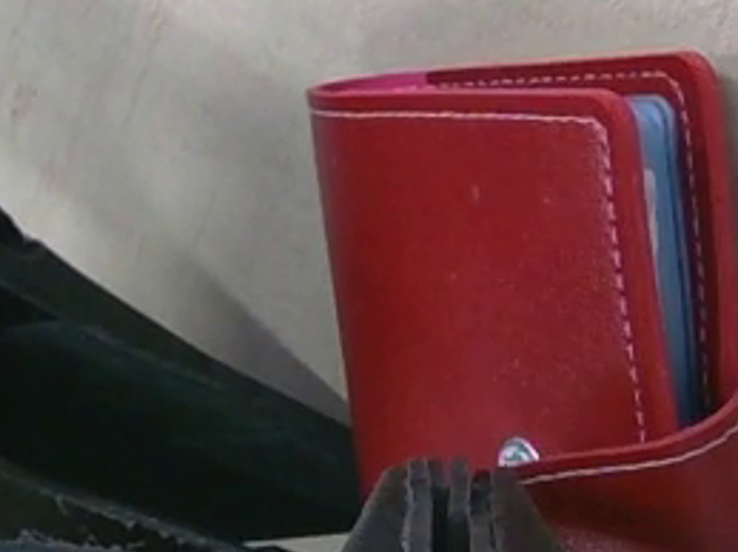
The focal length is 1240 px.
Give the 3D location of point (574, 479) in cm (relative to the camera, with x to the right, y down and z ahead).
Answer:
(2.6, 2.6, 15.6)

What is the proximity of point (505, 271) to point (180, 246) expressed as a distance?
113 mm

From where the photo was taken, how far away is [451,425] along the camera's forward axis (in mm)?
184

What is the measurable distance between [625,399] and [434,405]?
0.111 feet

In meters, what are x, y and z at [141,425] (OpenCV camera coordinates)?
(-0.038, 0.025, 0.215)

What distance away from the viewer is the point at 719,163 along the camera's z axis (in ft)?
0.511

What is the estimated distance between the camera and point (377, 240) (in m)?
0.185

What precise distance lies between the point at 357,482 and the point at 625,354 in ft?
0.242

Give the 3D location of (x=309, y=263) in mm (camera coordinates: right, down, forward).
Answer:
(-11, -3, 235)

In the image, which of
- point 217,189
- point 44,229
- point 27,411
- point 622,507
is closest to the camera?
point 622,507

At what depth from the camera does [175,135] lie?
26.0cm

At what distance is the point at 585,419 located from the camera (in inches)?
6.56

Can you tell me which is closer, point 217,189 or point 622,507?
point 622,507

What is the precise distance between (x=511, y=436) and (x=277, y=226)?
0.080m

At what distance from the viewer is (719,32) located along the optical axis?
16.1 centimetres

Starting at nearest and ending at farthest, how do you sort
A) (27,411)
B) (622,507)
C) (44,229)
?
1. (622,507)
2. (27,411)
3. (44,229)

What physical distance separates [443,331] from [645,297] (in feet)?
0.115

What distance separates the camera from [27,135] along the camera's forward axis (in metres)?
0.305

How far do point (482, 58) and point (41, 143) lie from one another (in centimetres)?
14.5

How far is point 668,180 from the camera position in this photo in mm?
154

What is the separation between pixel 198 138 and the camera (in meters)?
0.253

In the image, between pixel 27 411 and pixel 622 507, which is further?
pixel 27 411
